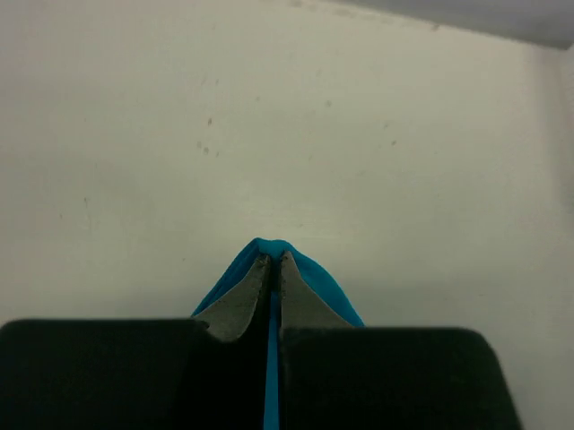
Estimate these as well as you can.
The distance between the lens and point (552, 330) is 55cm.
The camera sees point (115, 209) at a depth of 40cm.
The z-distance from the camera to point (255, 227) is 44cm.
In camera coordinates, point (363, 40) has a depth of 54cm.
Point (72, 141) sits 40cm from the camera.
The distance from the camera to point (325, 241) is 47cm.
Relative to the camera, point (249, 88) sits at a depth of 47cm.
